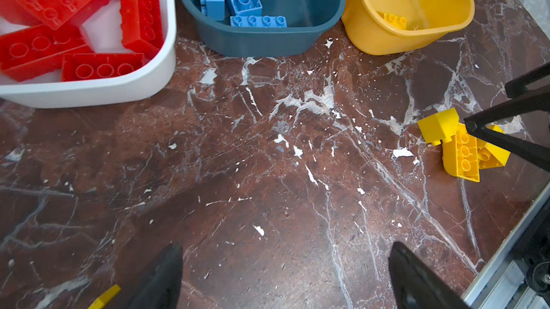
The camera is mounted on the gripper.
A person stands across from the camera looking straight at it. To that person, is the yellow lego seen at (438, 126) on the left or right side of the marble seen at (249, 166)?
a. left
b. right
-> a
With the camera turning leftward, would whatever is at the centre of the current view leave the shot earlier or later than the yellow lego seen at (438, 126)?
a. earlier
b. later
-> b
